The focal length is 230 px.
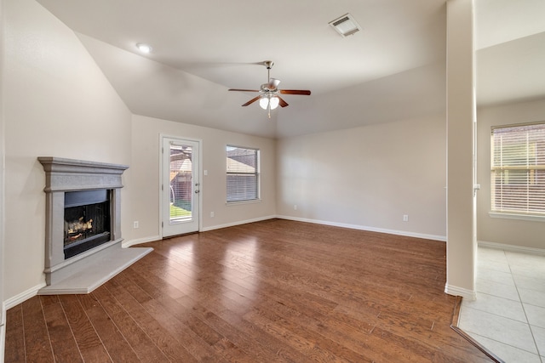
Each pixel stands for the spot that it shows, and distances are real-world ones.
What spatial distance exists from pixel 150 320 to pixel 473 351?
7.91 feet

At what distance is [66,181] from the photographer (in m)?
2.65

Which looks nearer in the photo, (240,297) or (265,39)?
(240,297)

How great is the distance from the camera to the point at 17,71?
6.98ft

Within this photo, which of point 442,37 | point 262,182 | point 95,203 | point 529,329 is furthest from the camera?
point 262,182

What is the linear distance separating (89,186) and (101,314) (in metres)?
1.77

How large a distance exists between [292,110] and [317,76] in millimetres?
1718

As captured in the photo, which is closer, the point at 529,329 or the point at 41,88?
the point at 529,329

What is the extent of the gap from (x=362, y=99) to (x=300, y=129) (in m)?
1.94

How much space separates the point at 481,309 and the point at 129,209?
4912mm

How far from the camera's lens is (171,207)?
4.63m

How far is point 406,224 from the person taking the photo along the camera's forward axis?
4730mm

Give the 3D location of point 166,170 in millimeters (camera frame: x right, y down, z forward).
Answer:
(-2119, -221, 4539)

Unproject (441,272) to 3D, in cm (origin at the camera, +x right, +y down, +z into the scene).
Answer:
(213, 115, 286)

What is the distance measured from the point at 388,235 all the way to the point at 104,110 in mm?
5554

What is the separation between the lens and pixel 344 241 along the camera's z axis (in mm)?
4367

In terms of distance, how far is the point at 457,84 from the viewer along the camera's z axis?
7.32 feet

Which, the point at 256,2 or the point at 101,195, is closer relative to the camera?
the point at 256,2

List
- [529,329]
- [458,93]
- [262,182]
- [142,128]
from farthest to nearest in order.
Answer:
[262,182] > [142,128] > [458,93] > [529,329]

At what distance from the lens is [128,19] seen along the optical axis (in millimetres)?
2484

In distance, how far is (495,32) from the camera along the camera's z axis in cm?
257

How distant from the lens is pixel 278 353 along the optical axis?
1.54 m

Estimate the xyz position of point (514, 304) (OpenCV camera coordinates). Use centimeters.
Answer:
(226, 115, 212)
